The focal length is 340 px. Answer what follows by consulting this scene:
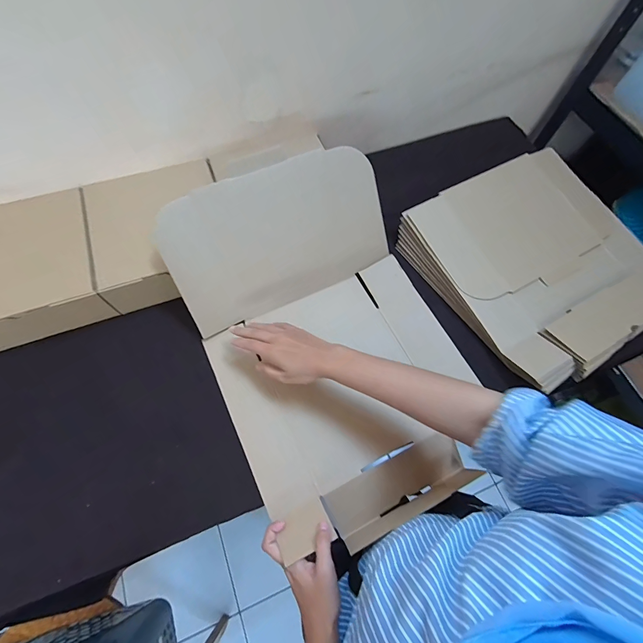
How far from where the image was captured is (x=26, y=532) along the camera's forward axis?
412 mm

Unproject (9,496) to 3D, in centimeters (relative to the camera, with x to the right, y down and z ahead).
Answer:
(-39.5, 22.2, 42.8)

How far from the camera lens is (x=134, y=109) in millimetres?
627

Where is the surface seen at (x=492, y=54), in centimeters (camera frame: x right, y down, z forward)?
(33.0, -51.6, 65.4)

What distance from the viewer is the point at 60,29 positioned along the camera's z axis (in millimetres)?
556

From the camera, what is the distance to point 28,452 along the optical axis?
459mm

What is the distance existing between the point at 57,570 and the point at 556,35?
1157mm

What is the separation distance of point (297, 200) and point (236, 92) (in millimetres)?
321

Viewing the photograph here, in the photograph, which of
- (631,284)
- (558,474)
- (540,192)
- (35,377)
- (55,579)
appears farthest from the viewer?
(540,192)

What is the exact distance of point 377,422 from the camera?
1.632 feet

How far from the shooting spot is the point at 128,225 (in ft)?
1.81

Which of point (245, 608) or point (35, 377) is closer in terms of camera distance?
point (35, 377)

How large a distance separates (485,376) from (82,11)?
88.1 centimetres

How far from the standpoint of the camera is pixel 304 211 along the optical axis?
0.54m

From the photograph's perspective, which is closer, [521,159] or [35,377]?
[35,377]

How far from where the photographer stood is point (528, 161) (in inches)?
24.52

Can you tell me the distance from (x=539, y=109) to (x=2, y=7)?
3.328 ft

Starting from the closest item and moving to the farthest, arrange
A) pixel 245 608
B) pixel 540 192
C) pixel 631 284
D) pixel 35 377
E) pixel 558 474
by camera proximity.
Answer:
pixel 558 474 < pixel 35 377 < pixel 631 284 < pixel 540 192 < pixel 245 608

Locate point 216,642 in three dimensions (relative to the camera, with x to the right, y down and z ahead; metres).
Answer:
(-0.296, 0.907, 0.954)

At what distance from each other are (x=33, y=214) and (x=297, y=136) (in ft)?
1.45

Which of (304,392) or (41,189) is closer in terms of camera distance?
(304,392)

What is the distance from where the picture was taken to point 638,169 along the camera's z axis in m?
0.69

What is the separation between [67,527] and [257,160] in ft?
2.00
